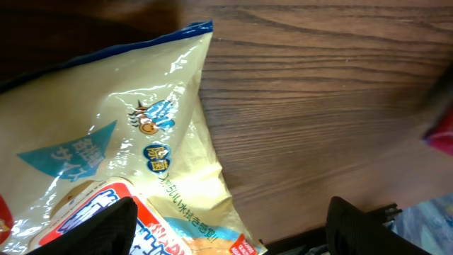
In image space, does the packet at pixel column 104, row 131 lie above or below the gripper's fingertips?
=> above
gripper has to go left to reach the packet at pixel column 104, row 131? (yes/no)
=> yes
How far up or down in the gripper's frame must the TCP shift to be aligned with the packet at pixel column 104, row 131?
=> up 1.1 in
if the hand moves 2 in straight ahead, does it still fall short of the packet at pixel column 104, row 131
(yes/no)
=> no
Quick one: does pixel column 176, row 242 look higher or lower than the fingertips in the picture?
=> lower
